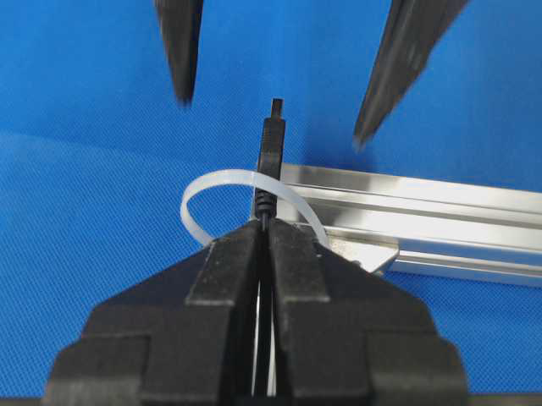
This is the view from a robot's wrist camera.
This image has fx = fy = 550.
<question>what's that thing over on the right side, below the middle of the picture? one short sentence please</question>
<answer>it's a long, shiny silver metal piece with straight ridges.</answer>
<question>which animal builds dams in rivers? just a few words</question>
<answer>the beaver does</answer>
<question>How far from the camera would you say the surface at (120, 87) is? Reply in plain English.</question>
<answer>25.8 cm.</answer>
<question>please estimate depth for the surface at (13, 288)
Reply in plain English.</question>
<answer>20.7 cm.</answer>
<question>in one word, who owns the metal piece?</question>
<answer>unknown</answer>
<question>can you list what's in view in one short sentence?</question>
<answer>there's a blue textured surface, a silvery metal piece, a white curved strip, a thin black rod and some dark gripper parts.</answer>
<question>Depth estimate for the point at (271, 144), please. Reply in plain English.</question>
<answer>I'd estimate 15.7 cm.</answer>
